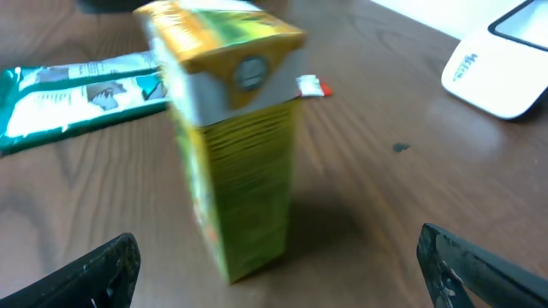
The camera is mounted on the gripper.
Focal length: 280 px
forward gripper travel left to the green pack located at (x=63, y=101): 0.185 meters
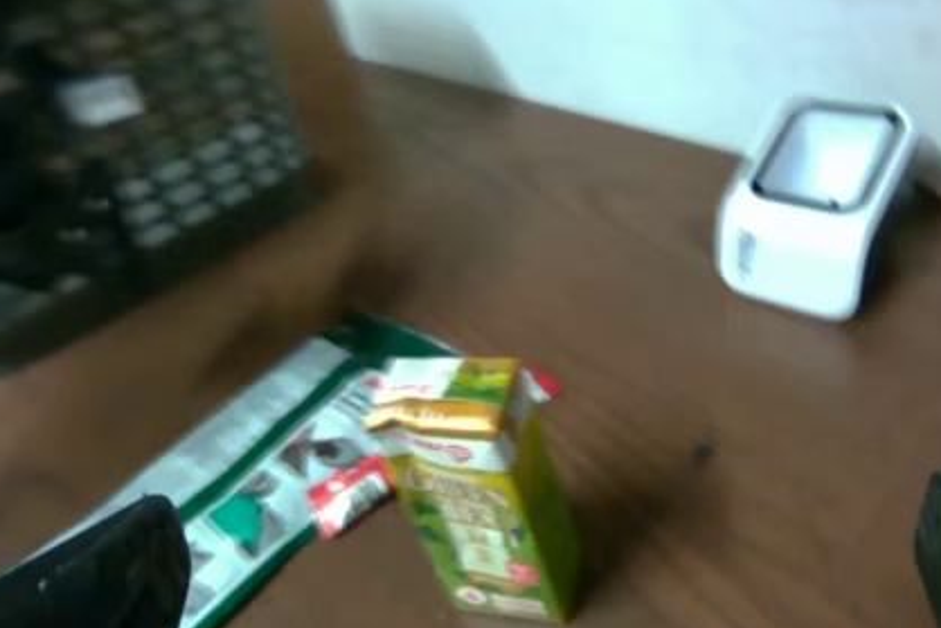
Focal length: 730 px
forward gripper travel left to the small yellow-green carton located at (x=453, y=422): 0.141 meters
